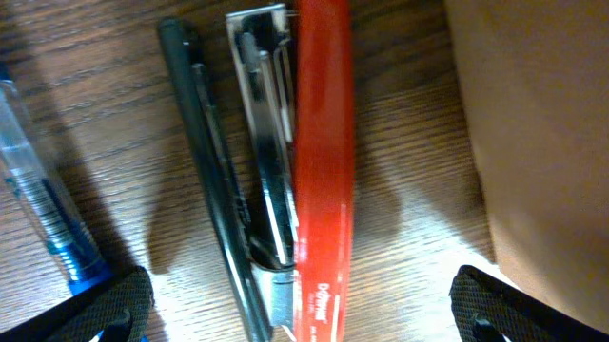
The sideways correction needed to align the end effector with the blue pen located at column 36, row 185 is 7.3 cm to the left.
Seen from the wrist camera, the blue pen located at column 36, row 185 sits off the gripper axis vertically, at 3.2 cm up.
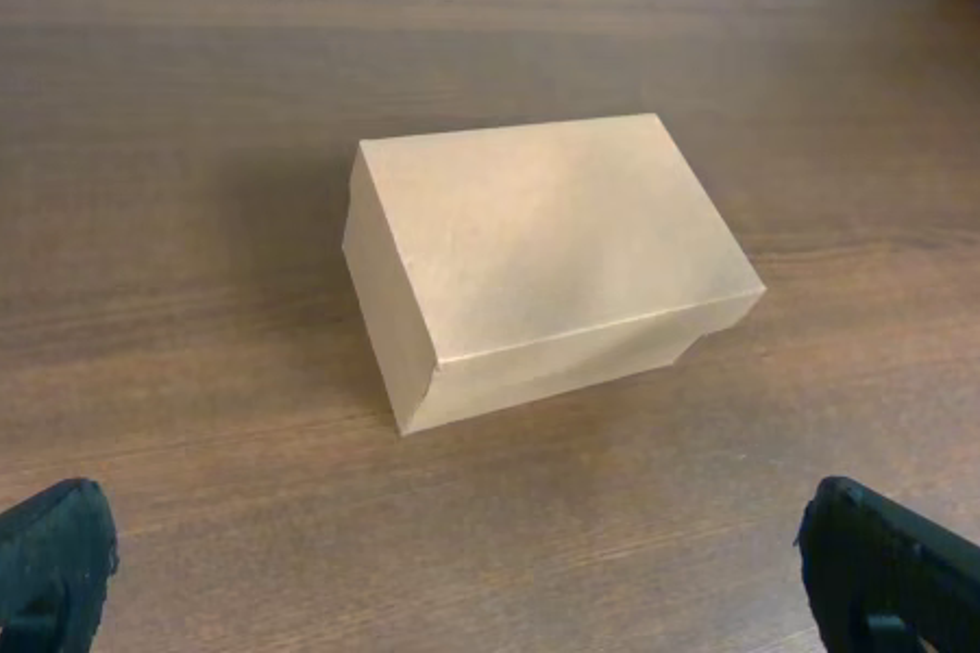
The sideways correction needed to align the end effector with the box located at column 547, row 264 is 4.2 cm to the right.
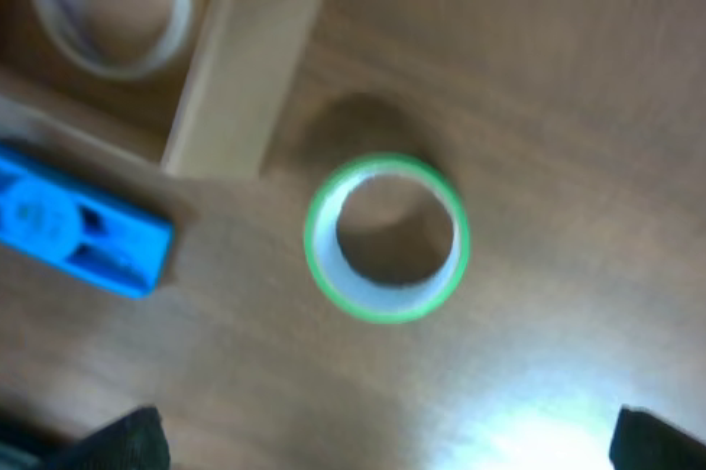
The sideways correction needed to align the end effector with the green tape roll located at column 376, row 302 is 1.1 cm to the left.
